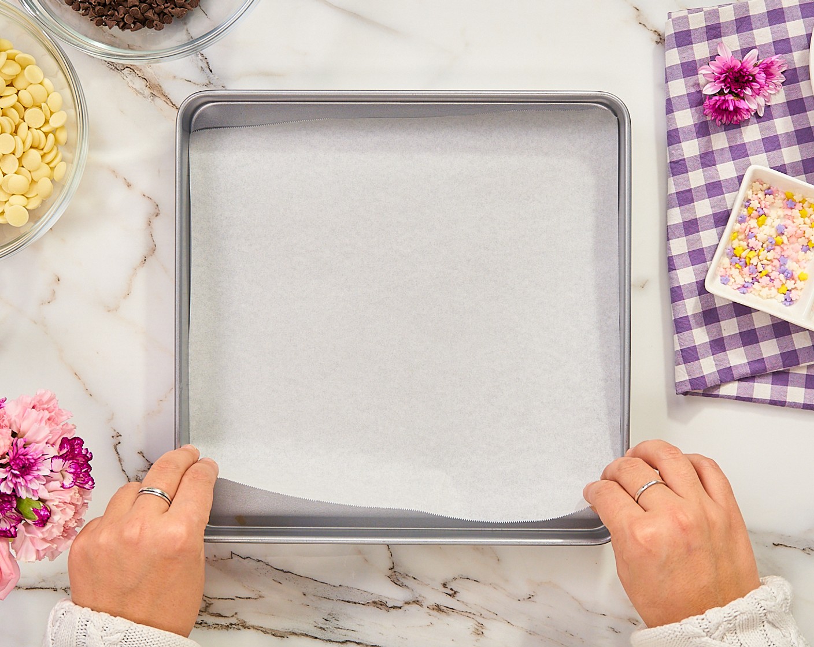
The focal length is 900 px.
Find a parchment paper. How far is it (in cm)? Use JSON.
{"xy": [410, 311], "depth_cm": 56.1}
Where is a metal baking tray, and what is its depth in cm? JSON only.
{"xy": [351, 520], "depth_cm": 56.1}
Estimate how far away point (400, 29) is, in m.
0.57
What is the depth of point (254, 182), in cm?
55.8
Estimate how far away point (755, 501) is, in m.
0.58
